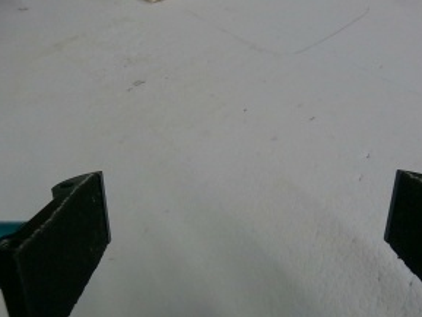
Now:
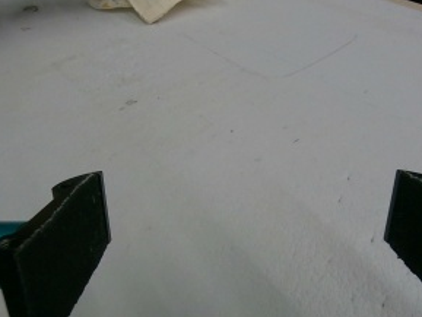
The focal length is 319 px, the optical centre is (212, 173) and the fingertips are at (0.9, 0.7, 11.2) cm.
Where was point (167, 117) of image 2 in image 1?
[177, 97]
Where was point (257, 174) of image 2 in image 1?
[274, 153]
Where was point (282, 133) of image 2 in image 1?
[297, 111]
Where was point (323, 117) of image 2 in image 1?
[338, 94]
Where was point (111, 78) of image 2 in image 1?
[116, 58]
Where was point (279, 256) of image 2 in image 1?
[301, 236]
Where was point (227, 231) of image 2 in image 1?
[246, 213]
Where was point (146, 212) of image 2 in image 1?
[162, 195]
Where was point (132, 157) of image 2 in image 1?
[143, 139]
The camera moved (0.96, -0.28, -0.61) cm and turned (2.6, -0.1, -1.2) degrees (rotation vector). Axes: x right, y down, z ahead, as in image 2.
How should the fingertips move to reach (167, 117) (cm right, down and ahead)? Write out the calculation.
In image 1: (177, 97)
Lens distortion: small
With the camera's turn undone = (177, 97) rotated by (-2.6, 0.1, 1.2) degrees = (179, 111)
Shift in x = 179 - 167 = 12 px
Pixels from centre = 179 - 212 = -33 px
Depth = (focal length · move right - pixels from centre · move ahead) / shift = (319 · 0.96 - (-33) · (-0.61)) / 12 = (306.24 - 20.13) / 12 = 286.11 / 12 = 23.8 cm
Right of the camera = (x - centre x) · depth / focal length = (167 - 212) · 23.8 / 319 = -3.4 cm
Down from the camera = (y - centre y) · depth / focal length = (117 - 173) · 23.8 / 319 = -4.2 cm
From the fingertips = (right, down, depth) - fingertips = (-3.4, -4.2, 23.8) - (0.9, 0.7, 11.2) = (-4.3, -4.9, 12.6) cm
If I closed now, would that point be between the fingertips? no
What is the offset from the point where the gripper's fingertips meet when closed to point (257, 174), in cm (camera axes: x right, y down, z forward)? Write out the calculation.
In image 1: (274, 153)
Lens distortion: small
With the camera's turn undone = (274, 153) rotated by (-2.6, 0.1, 1.2) degrees = (275, 169)
Shift in x = 275 - 257 = 18 px
Pixels from centre = 275 - 212 = 63 px
Depth = (focal length · move right - pixels from centre · move ahead) / shift = (319 · 0.96 - 63 · (-0.61)) / 18 = (306.24 - (-38.43)) / 18 = 344.67 / 18 = 19.1 cm
Right of the camera = (x - centre x) · depth / focal length = (257 - 212) · 19.1 / 319 = 2.7 cm
Down from the camera = (y - centre y) · depth / focal length = (174 - 173) · 19.1 / 319 = 0.1 cm
From the fingertips = (right, down, depth) - fingertips = (2.7, 0.1, 19.1) - (0.9, 0.7, 11.2) = (1.8, -0.6, 7.9) cm
If I closed now, would that point be between the fingertips? no
